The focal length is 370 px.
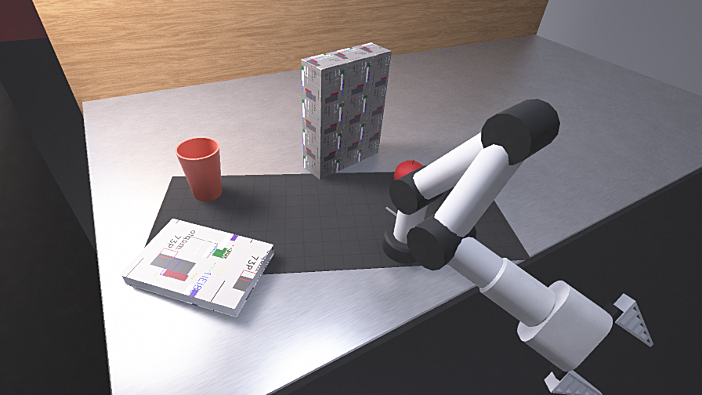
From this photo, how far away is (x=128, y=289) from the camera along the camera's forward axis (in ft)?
1.804

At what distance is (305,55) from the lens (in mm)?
1205

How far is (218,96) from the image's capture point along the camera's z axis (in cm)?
103.9

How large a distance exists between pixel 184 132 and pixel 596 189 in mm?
943

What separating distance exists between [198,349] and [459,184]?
390 millimetres

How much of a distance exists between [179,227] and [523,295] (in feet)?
1.709

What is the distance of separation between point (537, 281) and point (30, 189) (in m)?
1.026

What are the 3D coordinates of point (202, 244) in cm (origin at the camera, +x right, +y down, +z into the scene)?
(-23.6, 7.4, 59.5)

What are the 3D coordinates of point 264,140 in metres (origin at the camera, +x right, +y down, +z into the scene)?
(-0.204, -0.134, 0.882)

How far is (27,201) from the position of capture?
798mm

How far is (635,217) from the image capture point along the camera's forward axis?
2.223 m

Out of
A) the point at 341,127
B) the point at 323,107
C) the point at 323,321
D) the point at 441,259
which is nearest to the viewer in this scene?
the point at 441,259

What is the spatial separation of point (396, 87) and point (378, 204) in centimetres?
56.8

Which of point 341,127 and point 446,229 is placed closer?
point 446,229

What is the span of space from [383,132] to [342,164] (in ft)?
0.648

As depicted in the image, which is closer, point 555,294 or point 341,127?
point 555,294

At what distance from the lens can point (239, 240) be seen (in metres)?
0.605

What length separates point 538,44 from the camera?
1605 millimetres

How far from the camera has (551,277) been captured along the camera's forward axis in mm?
1827

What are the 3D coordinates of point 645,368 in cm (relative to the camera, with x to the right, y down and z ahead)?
(118.0, 68.5, 149.8)

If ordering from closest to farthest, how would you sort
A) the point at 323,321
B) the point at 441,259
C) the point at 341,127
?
1. the point at 441,259
2. the point at 323,321
3. the point at 341,127

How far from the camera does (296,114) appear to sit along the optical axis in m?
0.989

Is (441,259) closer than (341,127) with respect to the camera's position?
Yes
